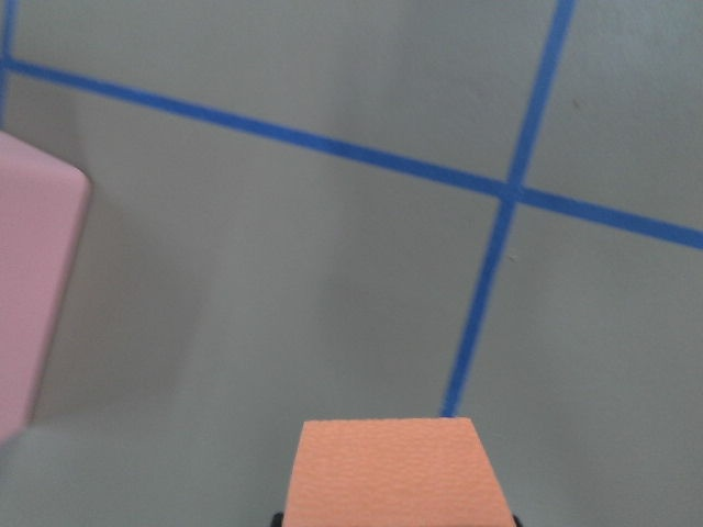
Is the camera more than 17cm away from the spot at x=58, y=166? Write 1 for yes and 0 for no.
1

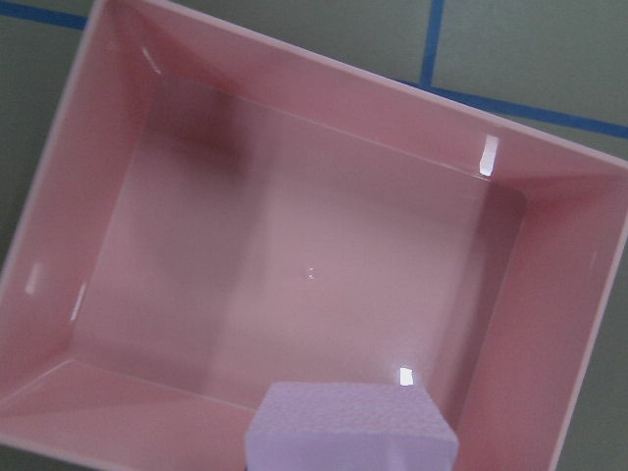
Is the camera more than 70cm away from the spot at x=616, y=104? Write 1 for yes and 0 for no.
0

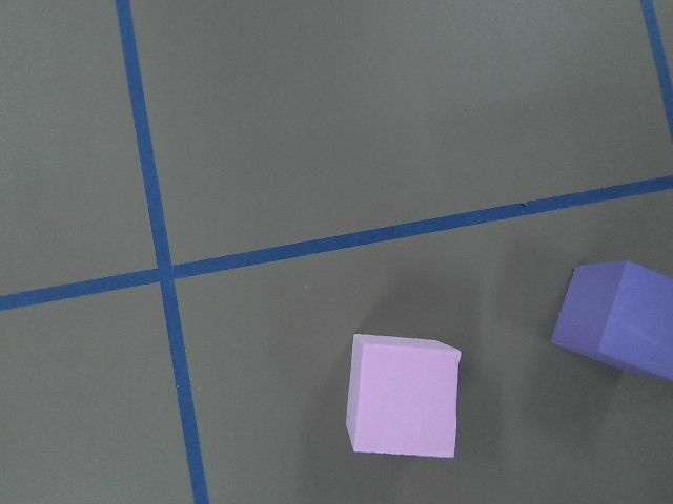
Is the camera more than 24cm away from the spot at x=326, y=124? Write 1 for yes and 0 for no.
1

